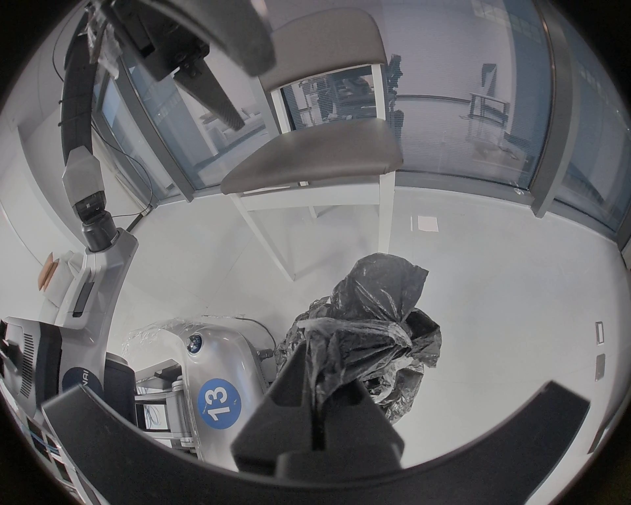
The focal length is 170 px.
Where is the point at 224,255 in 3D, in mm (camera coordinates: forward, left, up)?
(861, 489, -14)

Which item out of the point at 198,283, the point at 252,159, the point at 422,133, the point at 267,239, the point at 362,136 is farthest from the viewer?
the point at 198,283

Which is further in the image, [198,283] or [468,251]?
[198,283]

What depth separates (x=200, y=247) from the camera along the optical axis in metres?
0.97

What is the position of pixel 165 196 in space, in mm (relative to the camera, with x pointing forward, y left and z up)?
(1863, 2125, 807)

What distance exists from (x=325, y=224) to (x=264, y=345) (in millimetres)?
580

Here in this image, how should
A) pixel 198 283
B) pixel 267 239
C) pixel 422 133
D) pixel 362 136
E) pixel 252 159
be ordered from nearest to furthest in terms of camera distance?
pixel 362 136 < pixel 252 159 < pixel 267 239 < pixel 422 133 < pixel 198 283

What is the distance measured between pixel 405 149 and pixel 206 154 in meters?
1.53

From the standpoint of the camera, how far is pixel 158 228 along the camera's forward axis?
1.45 metres

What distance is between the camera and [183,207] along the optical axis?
1540 millimetres

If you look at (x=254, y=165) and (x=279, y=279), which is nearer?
(x=254, y=165)

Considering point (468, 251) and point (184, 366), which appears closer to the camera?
point (184, 366)

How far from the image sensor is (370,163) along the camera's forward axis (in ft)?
0.69

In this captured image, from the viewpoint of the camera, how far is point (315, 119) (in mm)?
758

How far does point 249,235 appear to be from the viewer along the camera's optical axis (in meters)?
0.91

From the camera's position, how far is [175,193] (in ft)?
5.72

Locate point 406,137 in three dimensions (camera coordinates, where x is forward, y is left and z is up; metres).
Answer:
(0.680, -0.461, 0.576)

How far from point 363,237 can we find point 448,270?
359 millimetres

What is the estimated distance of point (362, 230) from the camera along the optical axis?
2.383 feet

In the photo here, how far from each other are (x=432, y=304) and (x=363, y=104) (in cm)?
89.6

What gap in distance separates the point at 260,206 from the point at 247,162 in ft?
0.39

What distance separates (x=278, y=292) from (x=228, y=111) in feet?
2.00

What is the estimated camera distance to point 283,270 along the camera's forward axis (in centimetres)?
59.5
